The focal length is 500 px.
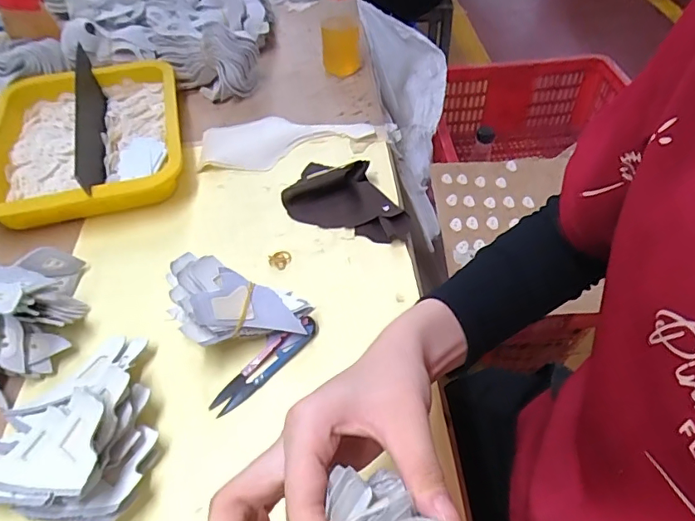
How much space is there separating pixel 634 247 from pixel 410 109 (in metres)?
0.68

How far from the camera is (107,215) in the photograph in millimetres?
501

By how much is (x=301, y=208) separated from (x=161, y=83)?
0.28m

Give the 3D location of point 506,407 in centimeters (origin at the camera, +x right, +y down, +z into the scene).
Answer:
(17.4, 16.0, 53.6)

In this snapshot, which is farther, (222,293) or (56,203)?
(56,203)

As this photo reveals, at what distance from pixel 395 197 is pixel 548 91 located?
2.722 ft

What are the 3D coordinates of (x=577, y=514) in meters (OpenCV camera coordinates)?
(0.139, 0.153, 0.296)

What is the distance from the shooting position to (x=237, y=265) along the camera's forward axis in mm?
466

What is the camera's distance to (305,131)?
587 millimetres

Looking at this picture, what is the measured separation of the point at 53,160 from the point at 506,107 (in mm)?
954

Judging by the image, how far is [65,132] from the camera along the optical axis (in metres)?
0.57

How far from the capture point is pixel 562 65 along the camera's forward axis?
3.587 feet

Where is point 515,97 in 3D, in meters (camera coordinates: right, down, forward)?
(0.398, -0.386, 1.164)

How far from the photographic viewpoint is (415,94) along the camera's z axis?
35.34 inches

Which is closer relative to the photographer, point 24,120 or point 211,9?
point 24,120

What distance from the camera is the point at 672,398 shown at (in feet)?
0.76

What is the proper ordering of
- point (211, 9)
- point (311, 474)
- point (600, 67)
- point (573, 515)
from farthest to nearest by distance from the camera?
1. point (600, 67)
2. point (211, 9)
3. point (573, 515)
4. point (311, 474)

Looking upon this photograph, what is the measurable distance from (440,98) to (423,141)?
84 mm

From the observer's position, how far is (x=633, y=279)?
0.26 meters

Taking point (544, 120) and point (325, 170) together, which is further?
point (544, 120)

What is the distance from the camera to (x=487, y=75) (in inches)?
44.67

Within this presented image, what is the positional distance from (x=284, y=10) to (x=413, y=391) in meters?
0.79

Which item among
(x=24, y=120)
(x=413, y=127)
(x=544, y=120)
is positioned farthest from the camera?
(x=544, y=120)
